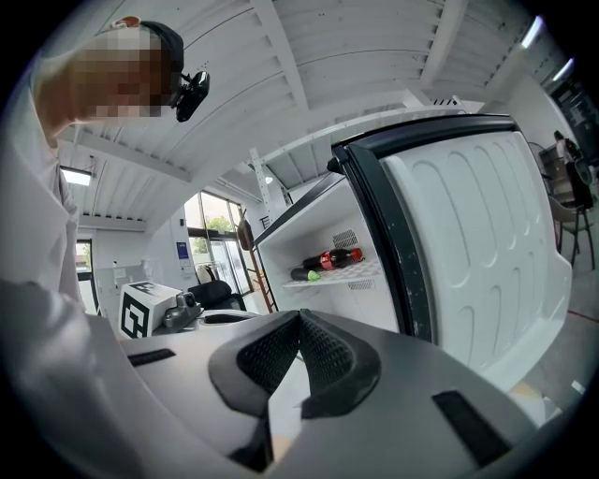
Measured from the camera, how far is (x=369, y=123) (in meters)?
0.752

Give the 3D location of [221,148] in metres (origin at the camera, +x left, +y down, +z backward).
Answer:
(1.053, -1.237, -1.563)

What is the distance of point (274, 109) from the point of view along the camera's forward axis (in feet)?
4.393

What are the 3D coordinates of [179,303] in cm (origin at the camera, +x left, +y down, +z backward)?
(16.4, 8.7, -14.9)

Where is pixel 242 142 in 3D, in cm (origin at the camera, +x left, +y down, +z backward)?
(74.2, -127.5, -156.1)

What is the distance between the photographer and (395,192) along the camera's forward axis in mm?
122

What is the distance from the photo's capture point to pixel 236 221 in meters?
5.658

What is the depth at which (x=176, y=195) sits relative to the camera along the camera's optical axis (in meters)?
1.827

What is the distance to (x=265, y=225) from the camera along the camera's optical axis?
7.392 metres

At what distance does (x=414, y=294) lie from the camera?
109 mm

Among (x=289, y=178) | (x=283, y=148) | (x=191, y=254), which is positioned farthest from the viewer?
(x=191, y=254)

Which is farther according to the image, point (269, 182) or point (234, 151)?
point (234, 151)

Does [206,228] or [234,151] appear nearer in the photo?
[234,151]

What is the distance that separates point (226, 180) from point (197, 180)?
3324 millimetres

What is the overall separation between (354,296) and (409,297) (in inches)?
14.94

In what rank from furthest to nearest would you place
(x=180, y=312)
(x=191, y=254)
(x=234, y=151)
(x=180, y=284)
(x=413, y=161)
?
1. (x=191, y=254)
2. (x=180, y=284)
3. (x=234, y=151)
4. (x=180, y=312)
5. (x=413, y=161)

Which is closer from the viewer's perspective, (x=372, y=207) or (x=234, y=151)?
(x=372, y=207)

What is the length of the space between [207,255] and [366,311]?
4.523 metres

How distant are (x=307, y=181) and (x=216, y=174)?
1.371 meters

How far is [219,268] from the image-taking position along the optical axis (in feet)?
13.403

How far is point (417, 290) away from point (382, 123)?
1.206 metres

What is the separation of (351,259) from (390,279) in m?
0.250

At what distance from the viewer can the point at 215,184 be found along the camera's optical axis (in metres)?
4.439
